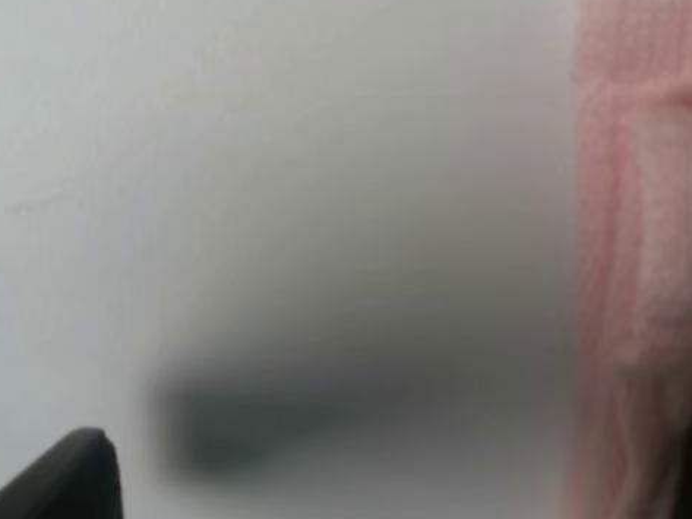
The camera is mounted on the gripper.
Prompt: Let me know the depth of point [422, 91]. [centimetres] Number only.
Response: 10.7

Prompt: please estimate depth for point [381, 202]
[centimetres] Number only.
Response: 11.3

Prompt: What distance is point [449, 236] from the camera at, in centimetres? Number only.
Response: 11.3

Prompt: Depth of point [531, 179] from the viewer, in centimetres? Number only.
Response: 10.9

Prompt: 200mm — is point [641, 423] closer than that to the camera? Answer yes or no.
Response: Yes.

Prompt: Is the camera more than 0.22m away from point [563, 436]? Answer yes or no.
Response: No.

